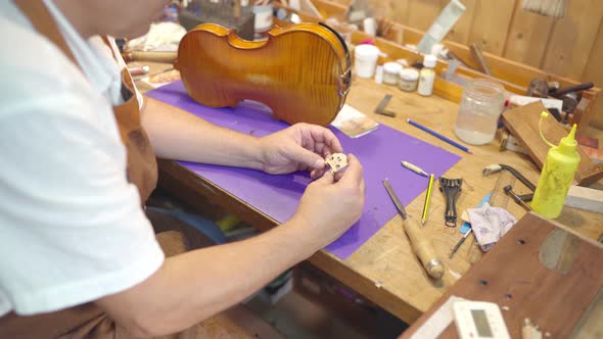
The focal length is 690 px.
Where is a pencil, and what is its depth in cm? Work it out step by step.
Location: (438, 136)
Edge pixels: (406, 119), (470, 152)
Apparent span = √((470 − 406)² + (152 − 119)²) = 72 px
True span ≈ 13.9 cm
Distance from the camera = focal length × true span ÷ apparent span = 690 × 13.9 ÷ 72 = 133.2 cm
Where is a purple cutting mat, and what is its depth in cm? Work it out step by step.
Location: (291, 186)
Edge pixels: (147, 94), (423, 189)
Apparent span = √((423 − 147)² + (189 − 94)²) = 292 px
True span ≈ 51.7 cm
Distance from the camera = focal length × true span ÷ apparent span = 690 × 51.7 ÷ 292 = 122.2 cm
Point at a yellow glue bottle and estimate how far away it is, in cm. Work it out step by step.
Location: (556, 175)
Edge pixels: (546, 216), (574, 124)
Apparent span = √((574 − 546)² + (216 − 124)²) = 96 px
True span ≈ 15.4 cm
Distance from the camera = focal length × true span ÷ apparent span = 690 × 15.4 ÷ 96 = 110.7 cm
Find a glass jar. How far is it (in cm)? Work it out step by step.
Location: (479, 110)
Edge pixels: (470, 143), (489, 80)
Apparent span = √((489 − 470)² + (143 − 80)²) = 66 px
True span ≈ 12.6 cm
Distance from the camera = focal length × true span ÷ apparent span = 690 × 12.6 ÷ 66 = 131.7 cm
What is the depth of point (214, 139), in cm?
123.1
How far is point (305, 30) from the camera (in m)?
1.224
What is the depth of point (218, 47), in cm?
131.1
